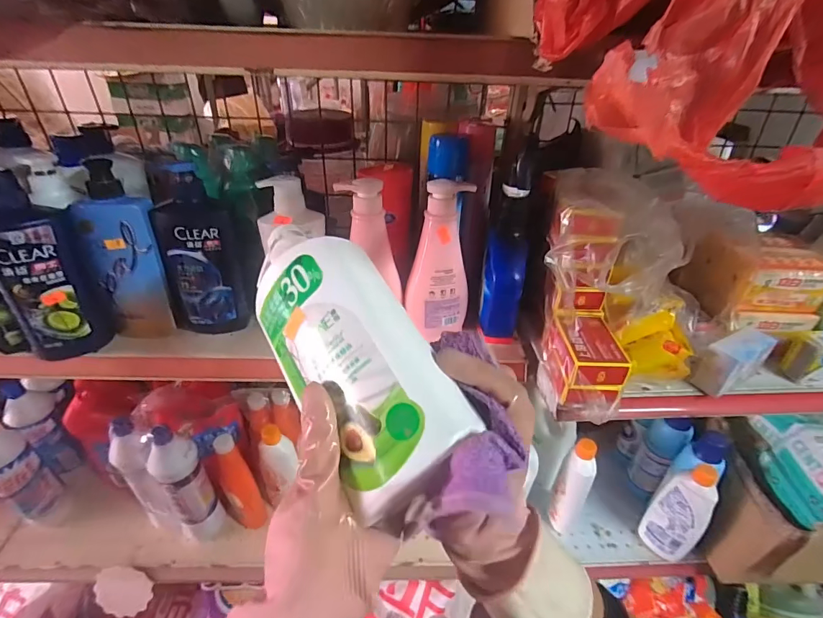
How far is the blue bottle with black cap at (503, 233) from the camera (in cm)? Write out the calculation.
Edge pixels: (518, 155), (498, 342)
True size ≈ 23.9 cm
Apparent size = sqrt((518 - 498)^2 + (342 - 155)^2) = 188 px
Focal length ≈ 410 px
Depth = focal length * true size / apparent size = 410 * 23.9 / 188 = 52.1 cm
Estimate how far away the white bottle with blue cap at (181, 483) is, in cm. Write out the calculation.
Edge pixels: (157, 425), (207, 540)
True size ≈ 21.6 cm
Apparent size = sqrt((207 - 157)^2 + (540 - 425)^2) = 125 px
Depth = focal length * true size / apparent size = 410 * 21.6 / 125 = 70.8 cm
